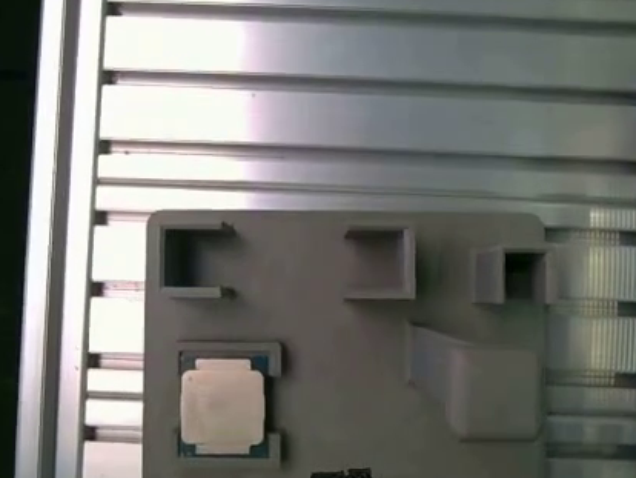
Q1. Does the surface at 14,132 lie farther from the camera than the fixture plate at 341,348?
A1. Yes.

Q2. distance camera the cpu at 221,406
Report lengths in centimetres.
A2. 31.2 centimetres.

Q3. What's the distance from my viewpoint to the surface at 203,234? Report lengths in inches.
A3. 12.9 inches.

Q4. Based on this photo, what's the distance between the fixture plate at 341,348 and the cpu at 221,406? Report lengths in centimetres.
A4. 7.1 centimetres.

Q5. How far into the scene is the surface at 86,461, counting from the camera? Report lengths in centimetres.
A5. 33.0 centimetres.

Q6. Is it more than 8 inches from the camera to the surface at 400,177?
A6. Yes.

